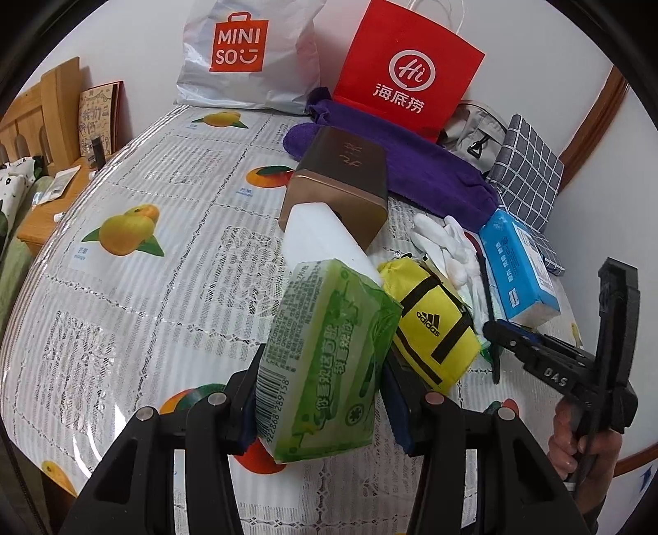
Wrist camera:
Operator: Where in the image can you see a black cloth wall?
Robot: I don't see a black cloth wall.
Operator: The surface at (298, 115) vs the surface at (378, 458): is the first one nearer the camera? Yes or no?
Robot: no
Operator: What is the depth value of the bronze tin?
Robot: It's 18.0 cm away.
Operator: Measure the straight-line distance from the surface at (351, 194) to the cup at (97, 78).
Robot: I can't tell, because I don't see any cup.
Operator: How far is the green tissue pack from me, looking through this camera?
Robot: It's about 7.7 cm away.
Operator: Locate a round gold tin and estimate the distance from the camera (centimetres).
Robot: This image doesn't seem to have a round gold tin in it.
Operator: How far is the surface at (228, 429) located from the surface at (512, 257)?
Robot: About 34.8 cm apart.
